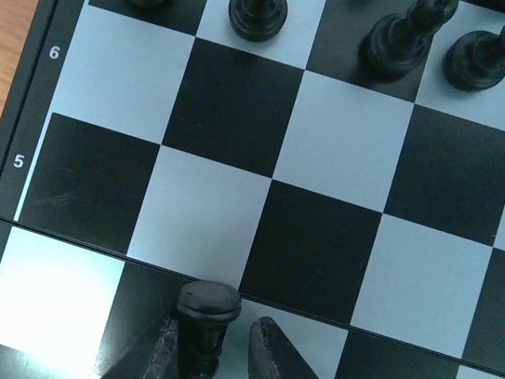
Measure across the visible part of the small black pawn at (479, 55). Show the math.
Real span: about 1.5 cm
Endpoints: (473, 31), (487, 87)
Apparent span = sqrt((487 - 473)^2 + (87 - 31)^2) = 58 px
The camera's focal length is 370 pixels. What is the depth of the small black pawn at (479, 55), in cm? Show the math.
Distance = focal length * real span / apparent span = 370 * 1.5 / 58 = 9.6 cm
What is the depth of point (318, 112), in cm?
9.9
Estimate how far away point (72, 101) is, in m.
0.100
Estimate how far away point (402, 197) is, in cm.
9.9
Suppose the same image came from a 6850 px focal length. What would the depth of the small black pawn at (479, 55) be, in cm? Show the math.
Distance = focal length * real span / apparent span = 6850 * 1.5 / 58 = 177.2 cm
